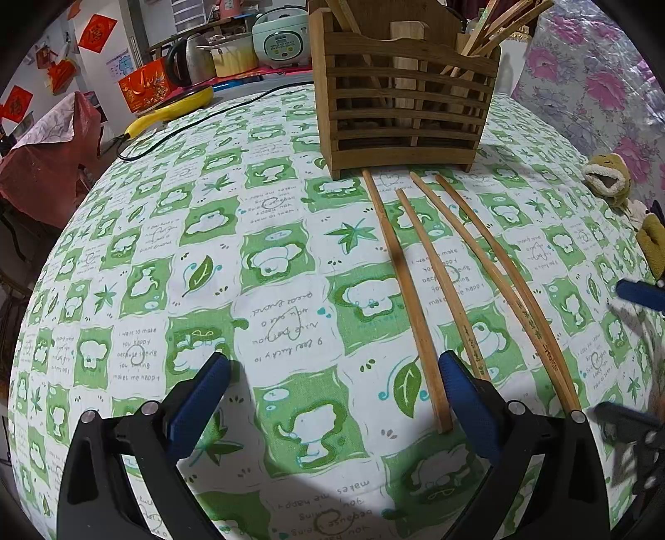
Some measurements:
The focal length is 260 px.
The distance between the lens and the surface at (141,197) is 20.1 centimeters.
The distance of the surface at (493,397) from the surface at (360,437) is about 5.6 centimeters.
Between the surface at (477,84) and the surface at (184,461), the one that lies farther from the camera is the surface at (477,84).
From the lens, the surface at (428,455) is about 8.7 centimeters away.
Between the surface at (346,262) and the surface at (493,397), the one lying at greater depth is the surface at (346,262).
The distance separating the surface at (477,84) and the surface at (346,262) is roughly 18.5 centimeters.
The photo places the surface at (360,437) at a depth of 9.3 centimeters.
